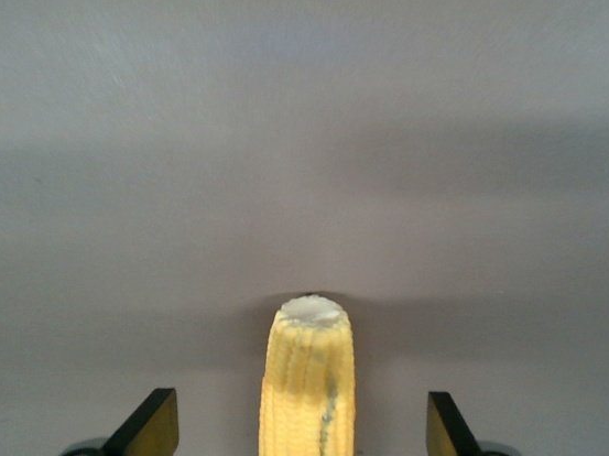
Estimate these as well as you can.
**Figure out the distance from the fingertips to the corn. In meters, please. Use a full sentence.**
Measured from the fingertips, the corn is 0.029 m away.

